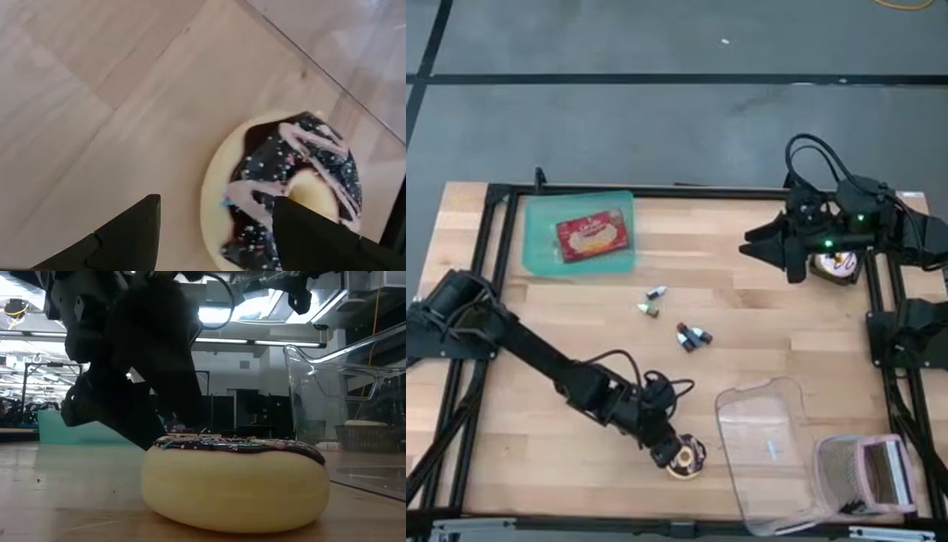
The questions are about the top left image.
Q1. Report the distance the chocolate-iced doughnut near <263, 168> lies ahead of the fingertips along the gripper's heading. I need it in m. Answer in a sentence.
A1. The remaining forward travel before the fingers are even with the chocolate-iced doughnut near <263, 168> is 0.030 metres.

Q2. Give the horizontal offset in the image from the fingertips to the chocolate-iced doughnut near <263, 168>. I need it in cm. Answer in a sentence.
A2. For the fingers to line up with the chocolate-iced doughnut near <263, 168>, the hand should shift 2.3 centimetres right.

